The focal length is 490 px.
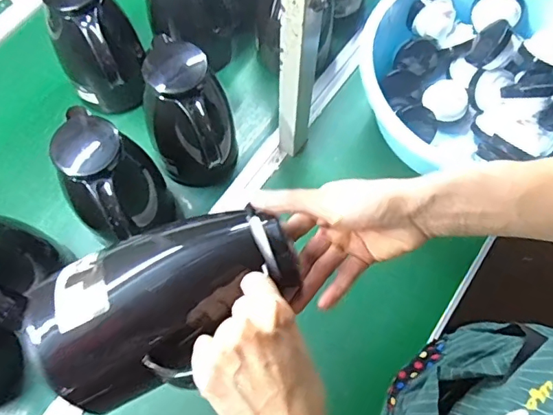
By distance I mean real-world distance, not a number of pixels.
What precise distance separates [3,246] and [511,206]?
20.94 inches

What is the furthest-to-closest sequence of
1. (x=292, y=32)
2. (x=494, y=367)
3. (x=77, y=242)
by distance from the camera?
(x=77, y=242) → (x=292, y=32) → (x=494, y=367)

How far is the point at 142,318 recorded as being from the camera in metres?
0.38

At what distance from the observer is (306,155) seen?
799 millimetres

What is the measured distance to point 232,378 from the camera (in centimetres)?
31.8

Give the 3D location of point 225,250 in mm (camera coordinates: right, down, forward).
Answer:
(-42, 35, 401)

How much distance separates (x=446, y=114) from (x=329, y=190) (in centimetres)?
48.7

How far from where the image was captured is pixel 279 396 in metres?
0.32

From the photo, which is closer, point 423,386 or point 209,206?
point 423,386

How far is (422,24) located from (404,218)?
1.736 feet

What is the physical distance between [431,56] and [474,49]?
0.08 metres

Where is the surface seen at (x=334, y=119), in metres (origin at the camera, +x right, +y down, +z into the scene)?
(0.096, -0.144, 0.808)

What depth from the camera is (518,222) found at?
1.202ft

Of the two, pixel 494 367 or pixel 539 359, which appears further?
pixel 494 367

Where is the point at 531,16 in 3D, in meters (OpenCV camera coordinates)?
(0.406, -0.304, 0.781)

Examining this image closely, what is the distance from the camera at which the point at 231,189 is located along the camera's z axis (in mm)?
761

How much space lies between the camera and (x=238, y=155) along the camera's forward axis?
82.9cm

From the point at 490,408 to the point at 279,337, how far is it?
0.607ft

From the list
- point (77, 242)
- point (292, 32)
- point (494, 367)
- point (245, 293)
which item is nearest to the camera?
point (245, 293)

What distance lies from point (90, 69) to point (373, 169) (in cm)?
46.9

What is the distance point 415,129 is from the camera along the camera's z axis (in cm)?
77.1

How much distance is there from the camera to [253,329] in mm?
323

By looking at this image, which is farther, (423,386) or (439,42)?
(439,42)
